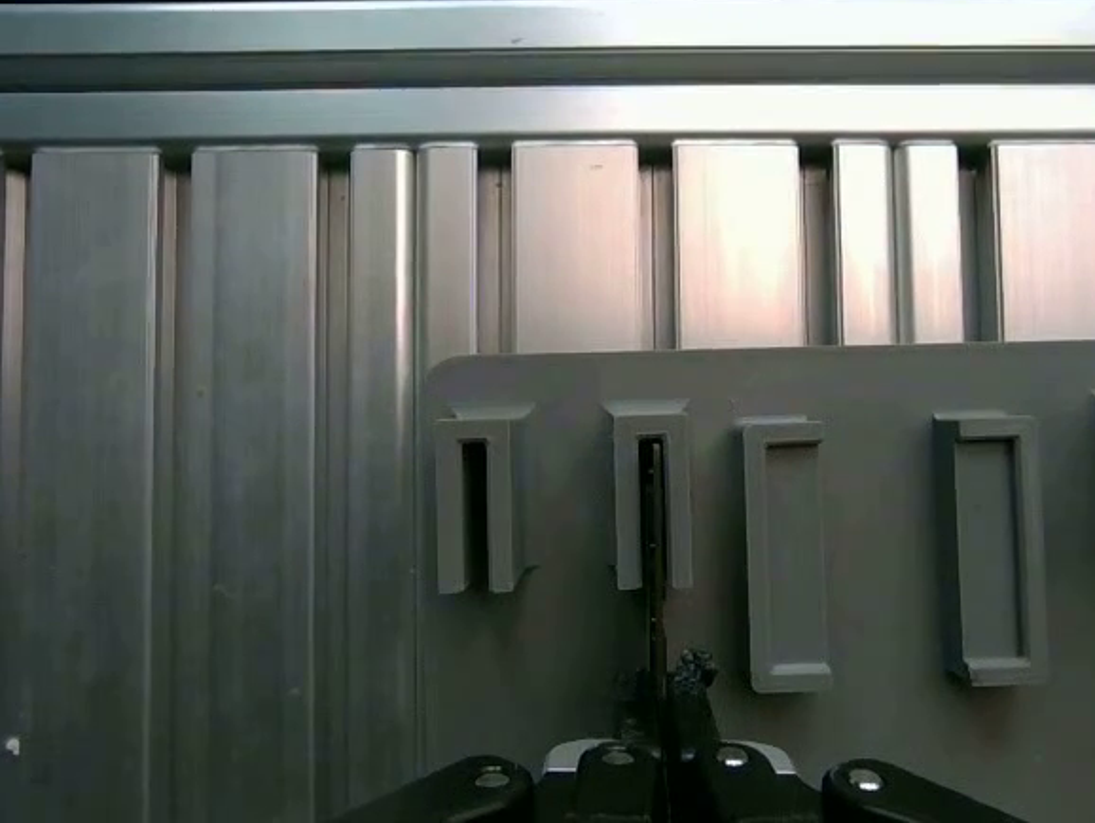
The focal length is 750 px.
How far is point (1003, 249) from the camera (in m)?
0.184
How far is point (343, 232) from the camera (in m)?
0.185
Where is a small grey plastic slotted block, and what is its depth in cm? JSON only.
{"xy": [987, 452], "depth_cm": 16.7}
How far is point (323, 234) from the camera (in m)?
0.185
